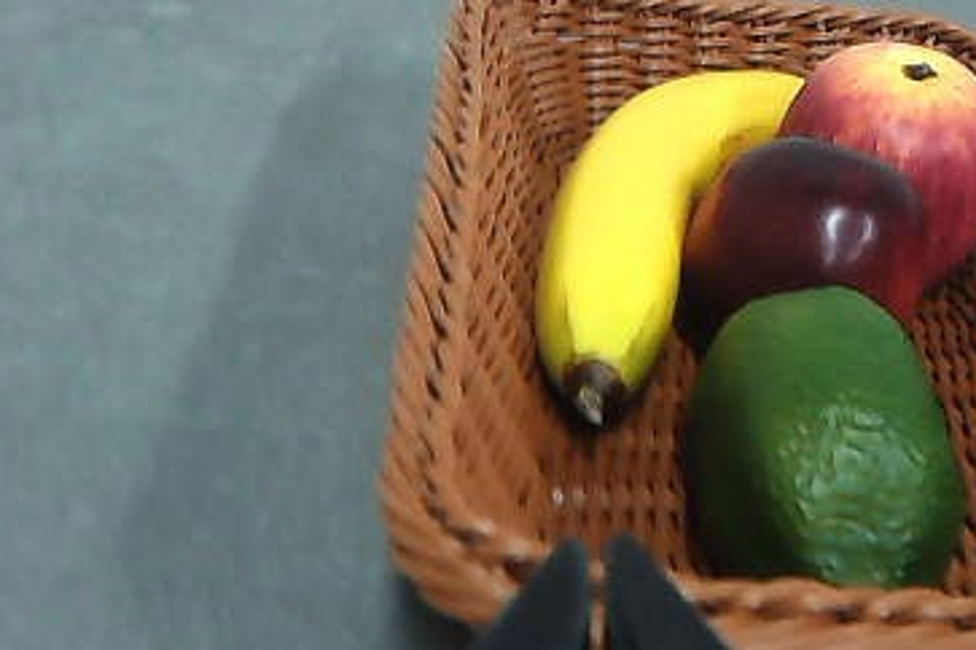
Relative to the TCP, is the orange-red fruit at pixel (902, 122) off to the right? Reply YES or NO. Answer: YES
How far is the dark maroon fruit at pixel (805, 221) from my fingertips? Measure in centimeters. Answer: 19.8cm
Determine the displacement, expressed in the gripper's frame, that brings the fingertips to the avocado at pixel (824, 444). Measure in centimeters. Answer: right 4.4cm, down 4.5cm, forward 11.1cm
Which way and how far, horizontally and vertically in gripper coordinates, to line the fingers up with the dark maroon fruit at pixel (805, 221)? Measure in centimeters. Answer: right 5.1cm, down 2.3cm
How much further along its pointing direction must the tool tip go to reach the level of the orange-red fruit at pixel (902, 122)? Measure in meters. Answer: 0.232m
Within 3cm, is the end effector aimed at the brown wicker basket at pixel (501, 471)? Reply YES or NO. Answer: NO
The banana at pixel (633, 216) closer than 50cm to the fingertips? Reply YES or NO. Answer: YES
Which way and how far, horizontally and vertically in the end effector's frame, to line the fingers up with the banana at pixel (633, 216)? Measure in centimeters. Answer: right 0.8cm, down 2.7cm
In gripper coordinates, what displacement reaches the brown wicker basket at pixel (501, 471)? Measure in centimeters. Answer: left 2.2cm, down 5.9cm, forward 12.5cm
